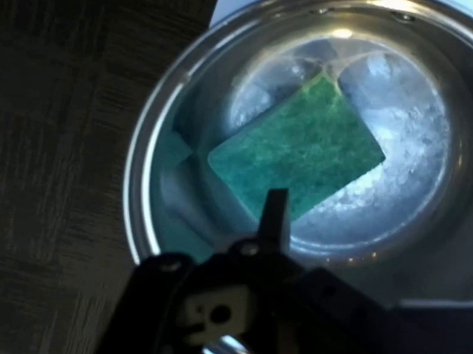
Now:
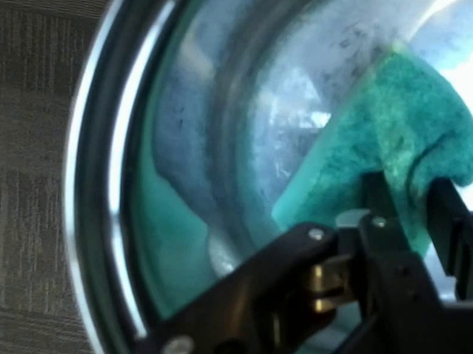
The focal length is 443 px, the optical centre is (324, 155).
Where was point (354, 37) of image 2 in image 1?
[305, 69]
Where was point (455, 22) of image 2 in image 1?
[373, 71]
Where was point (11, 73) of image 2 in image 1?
out of view
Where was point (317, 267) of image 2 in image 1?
on the gripper
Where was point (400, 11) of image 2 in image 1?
[338, 57]
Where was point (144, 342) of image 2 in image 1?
on the gripper
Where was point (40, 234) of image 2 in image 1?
out of view
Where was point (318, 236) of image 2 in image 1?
on the gripper
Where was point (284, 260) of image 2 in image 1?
on the gripper
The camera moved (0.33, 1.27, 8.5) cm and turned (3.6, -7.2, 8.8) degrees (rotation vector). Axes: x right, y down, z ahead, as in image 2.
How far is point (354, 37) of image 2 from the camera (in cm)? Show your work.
Match in image 1: (305, 69)
Lens distortion: small
Corrected for the turn = (305, 69) rotated by (-3.6, 7.2, -8.8) degrees = (350, 97)
Parallax in y = 97 - 37 = 60 px
Pixels from centre = 97 - 155 = -58 px
Depth = (focal length · move down - pixels from centre · move ahead) / parallax = (443 · 1.27 - (-58) · 8.5) / 60 = (562.61 - (-493)) / 60 = 1055.61 / 60 = 17.6 cm
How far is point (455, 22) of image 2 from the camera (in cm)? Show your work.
Match in image 1: (373, 71)
Lens distortion: small
Corrected for the turn = (373, 71) rotated by (-3.6, 7.2, -8.8) degrees = (418, 87)
Parallax in y = 87 - 22 = 65 px
Pixels from centre = 87 - 155 = -68 px
Depth = (focal length · move down - pixels from centre · move ahead) / parallax = (443 · 1.27 - (-68) · 8.5) / 65 = (562.61 - (-578)) / 65 = 1140.61 / 65 = 17.5 cm
